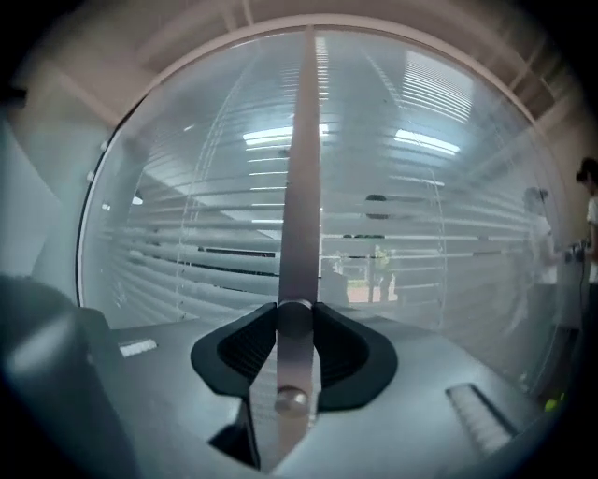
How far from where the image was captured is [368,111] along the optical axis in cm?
16.5

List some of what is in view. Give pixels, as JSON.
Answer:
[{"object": "metal post", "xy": [304, 141]}, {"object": "round knob", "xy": [293, 320]}]
